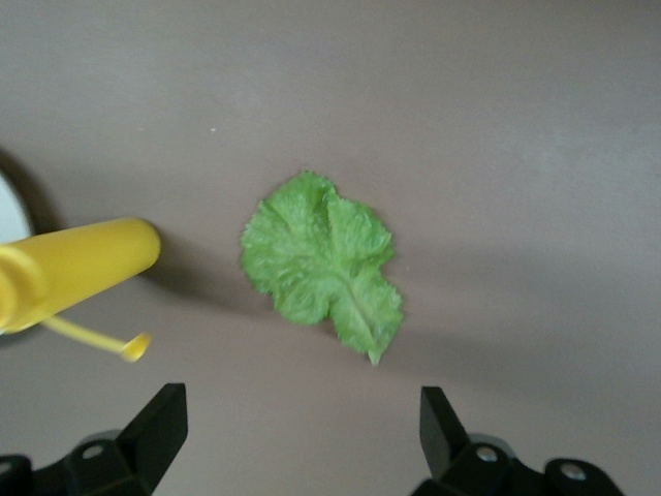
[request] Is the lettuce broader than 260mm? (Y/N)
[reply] N
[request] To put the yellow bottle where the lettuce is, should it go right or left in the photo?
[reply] Right
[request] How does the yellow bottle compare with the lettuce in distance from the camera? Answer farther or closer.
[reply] Closer
